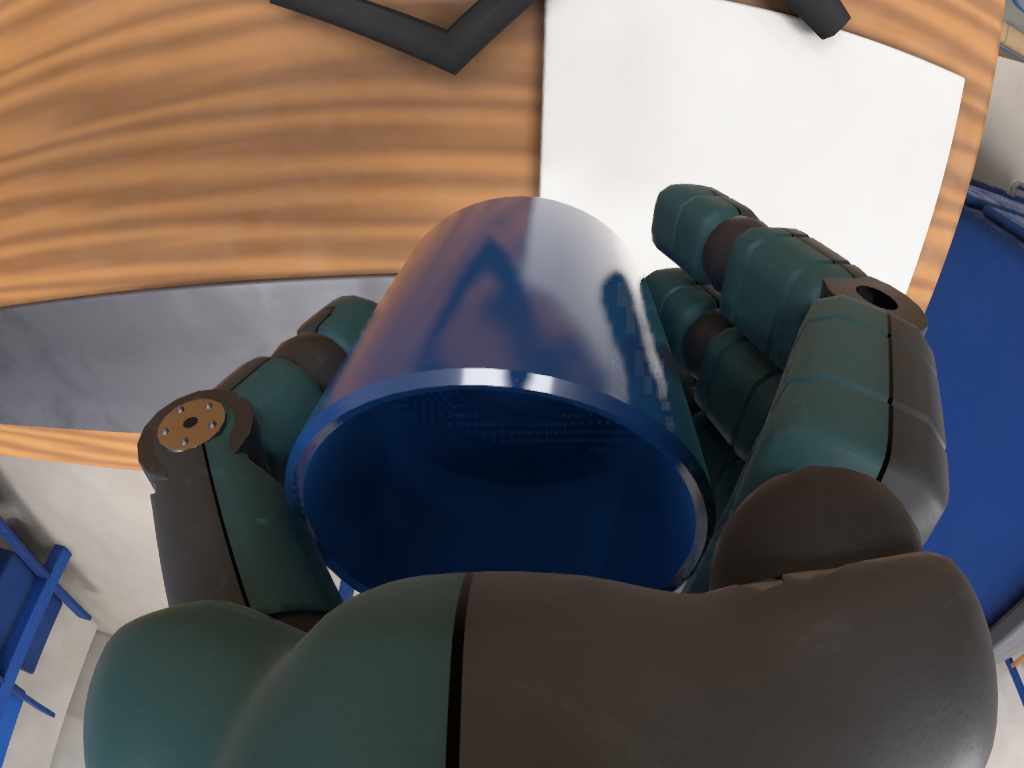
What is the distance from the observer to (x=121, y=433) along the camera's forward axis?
0.395 m

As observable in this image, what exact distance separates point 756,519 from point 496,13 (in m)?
0.236

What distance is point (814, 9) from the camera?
0.616 ft

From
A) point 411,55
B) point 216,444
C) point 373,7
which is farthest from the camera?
point 411,55

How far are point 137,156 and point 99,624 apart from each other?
410.7 centimetres

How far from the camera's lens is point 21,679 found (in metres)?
1.791

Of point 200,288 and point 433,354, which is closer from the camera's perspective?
point 433,354

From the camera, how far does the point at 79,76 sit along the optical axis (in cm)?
21.1

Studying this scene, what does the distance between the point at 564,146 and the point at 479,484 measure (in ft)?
0.615

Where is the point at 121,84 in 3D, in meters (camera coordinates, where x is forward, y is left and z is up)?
(0.221, 0.237, 0.182)

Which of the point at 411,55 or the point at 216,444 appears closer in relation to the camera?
the point at 216,444

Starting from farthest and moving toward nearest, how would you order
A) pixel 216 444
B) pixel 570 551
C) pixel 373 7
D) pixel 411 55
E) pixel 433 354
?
pixel 411 55 > pixel 373 7 > pixel 570 551 > pixel 216 444 > pixel 433 354

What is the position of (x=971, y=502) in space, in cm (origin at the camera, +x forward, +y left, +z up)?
(66.3, -81.0, -20.9)

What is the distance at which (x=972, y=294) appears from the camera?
0.668 m

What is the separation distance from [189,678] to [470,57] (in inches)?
10.01

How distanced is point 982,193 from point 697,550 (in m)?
1.225

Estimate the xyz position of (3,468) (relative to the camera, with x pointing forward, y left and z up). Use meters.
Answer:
(1.677, 2.457, -0.408)

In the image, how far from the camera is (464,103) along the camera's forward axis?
25.2 cm

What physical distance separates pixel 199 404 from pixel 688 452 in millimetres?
109

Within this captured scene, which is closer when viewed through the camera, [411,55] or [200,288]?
[411,55]

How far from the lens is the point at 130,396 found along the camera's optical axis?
0.362 m

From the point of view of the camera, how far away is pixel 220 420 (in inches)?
4.25

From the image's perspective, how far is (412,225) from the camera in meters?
0.295
